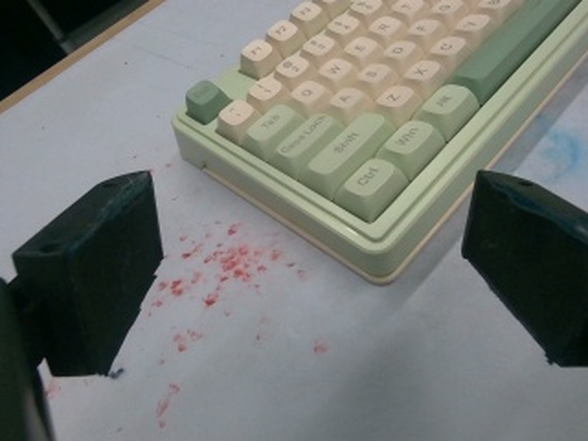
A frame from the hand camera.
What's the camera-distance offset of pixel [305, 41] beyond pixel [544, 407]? 104 mm
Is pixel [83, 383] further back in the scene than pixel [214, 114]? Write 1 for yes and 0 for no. 0
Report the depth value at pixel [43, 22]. 1368 mm
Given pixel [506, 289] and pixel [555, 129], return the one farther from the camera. pixel [555, 129]
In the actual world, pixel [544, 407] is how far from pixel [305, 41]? 193 mm
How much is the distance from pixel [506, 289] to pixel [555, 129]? 115 mm
